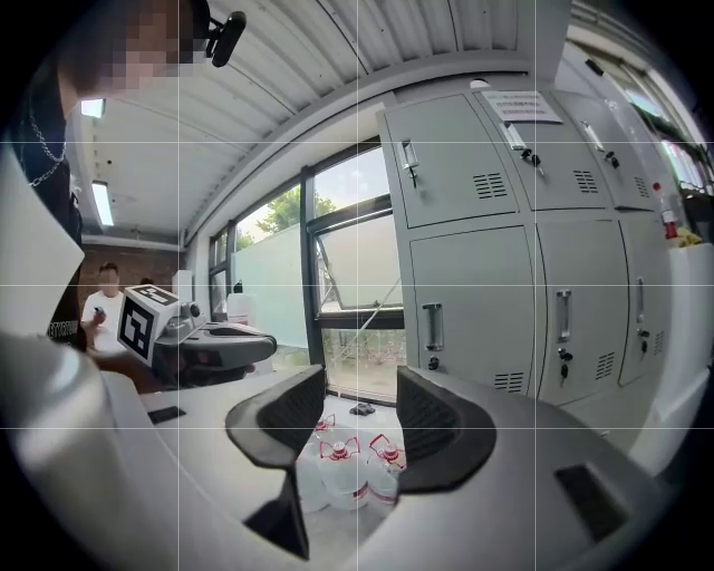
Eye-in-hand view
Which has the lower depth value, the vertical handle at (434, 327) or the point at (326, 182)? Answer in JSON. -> {"value": "vertical handle at (434, 327)"}
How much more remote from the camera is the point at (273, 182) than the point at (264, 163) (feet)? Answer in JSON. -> {"value_ft": 0.8}
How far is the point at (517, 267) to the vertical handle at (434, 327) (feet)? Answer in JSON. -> {"value_ft": 0.7}
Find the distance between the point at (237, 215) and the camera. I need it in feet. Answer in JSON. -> {"value_ft": 7.0}
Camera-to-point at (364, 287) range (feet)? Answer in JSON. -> {"value_ft": 4.4}
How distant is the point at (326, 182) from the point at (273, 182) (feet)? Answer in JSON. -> {"value_ft": 2.2}
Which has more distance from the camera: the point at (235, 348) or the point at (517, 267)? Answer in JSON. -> {"value": "point at (517, 267)"}
